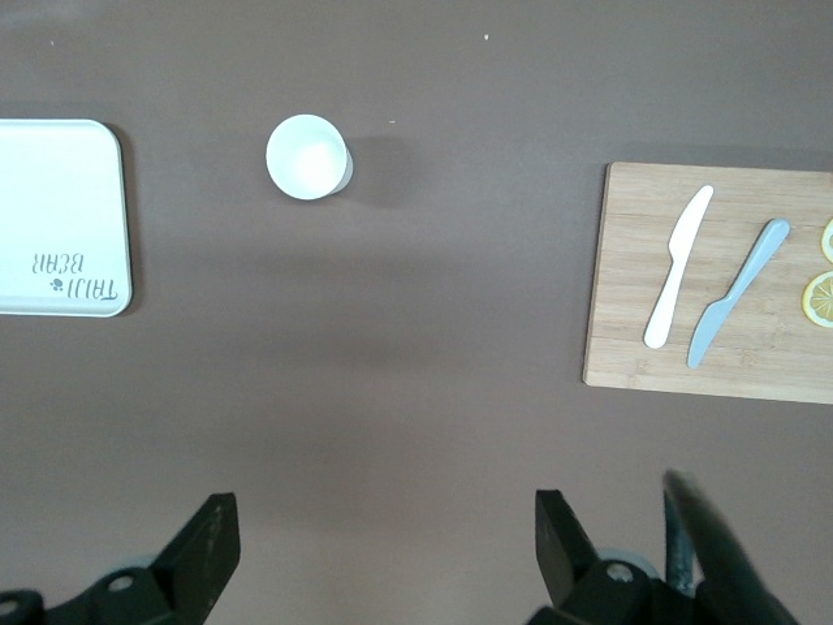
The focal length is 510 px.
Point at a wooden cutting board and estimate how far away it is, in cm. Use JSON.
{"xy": [768, 352], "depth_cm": 53.4}
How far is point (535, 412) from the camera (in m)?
0.574
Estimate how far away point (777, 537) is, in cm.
57.7
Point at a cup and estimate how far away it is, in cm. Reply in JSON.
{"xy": [307, 155], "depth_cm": 48.8}
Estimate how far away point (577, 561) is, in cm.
11.3
